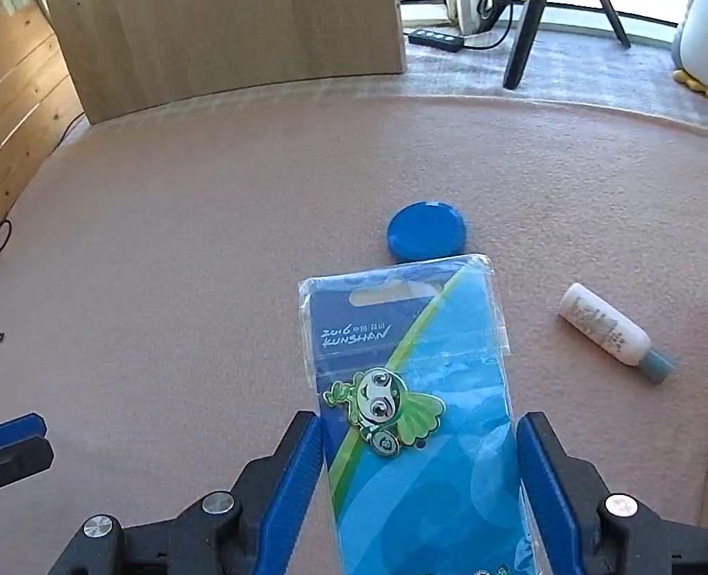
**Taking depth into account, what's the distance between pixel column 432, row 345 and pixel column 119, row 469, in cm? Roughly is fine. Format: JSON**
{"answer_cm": 25}

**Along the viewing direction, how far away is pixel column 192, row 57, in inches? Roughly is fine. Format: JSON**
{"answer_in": 18}

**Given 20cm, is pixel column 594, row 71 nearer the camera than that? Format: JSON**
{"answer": false}

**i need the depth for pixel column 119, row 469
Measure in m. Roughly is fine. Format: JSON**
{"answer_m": 0.24}

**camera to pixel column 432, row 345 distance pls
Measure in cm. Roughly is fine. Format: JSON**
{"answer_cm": 11}

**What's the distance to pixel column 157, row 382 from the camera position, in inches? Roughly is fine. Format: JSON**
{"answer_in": 11}

